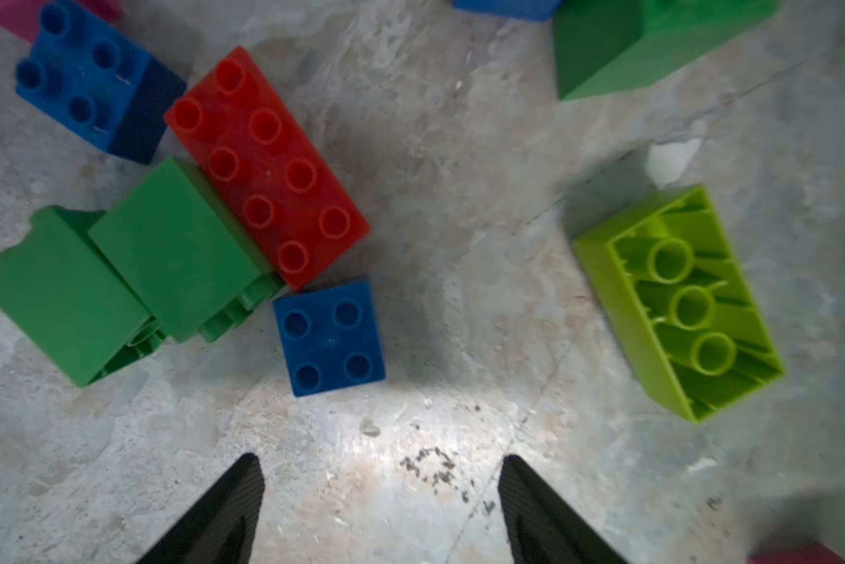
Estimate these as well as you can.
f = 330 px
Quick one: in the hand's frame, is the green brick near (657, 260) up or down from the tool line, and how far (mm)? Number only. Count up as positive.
46
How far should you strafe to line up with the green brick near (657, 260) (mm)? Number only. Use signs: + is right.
90
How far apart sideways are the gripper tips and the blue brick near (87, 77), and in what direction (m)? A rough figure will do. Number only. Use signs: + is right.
-0.09
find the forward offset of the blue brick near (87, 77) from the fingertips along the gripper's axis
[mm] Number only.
51
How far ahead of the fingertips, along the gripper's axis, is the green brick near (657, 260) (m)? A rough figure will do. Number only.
0.03
